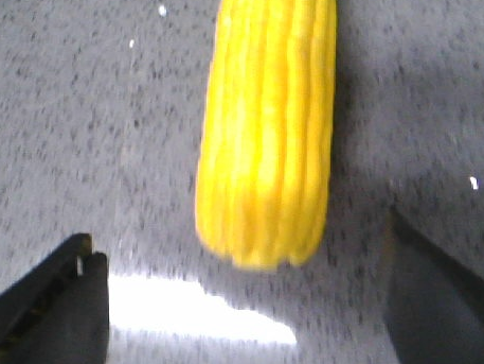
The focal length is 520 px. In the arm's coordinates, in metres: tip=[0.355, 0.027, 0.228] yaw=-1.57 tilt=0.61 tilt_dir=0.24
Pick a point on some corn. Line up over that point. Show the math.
Corn: pixel (262, 182)
Going straight down, the gripper lands at: (275, 260)
Gap right in the image ≈ -0.003 m
Gap up in the image ≈ 0.027 m
Image right, in the arm's axes = (cos(yaw), sin(yaw)) = (cos(-1.57), sin(-1.57)) = (0.001, -1.000)
Image up, in the arm's axes = (-sin(yaw), cos(yaw)) = (1.000, 0.001)
Move = gap right · image right + gap up · image up = -0.003 · (0.001, -1.000) + 0.027 · (1.000, 0.001) = (0.027, 0.003) m
Target = tip + move = (0.355, 0.027) + (0.027, 0.003) = (0.382, 0.030) m
Distance to move = √(0.027² + 0.003²) = 0.027 m
Lined up already (within 0.02 m)? 0.027 ≥ 0.02, so no
